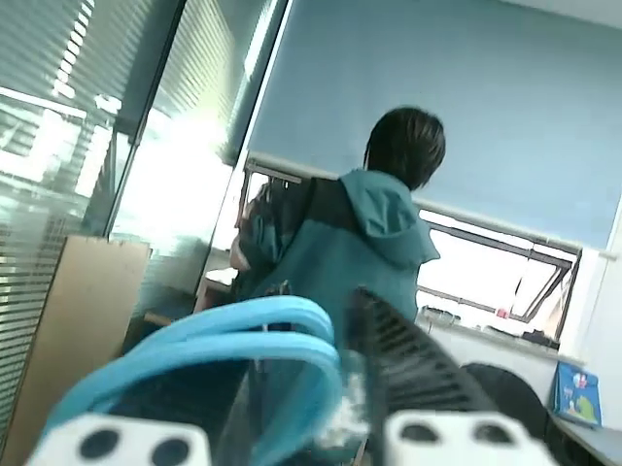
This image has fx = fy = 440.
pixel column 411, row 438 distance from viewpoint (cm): 8
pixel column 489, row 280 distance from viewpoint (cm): 221
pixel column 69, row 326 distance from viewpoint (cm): 117
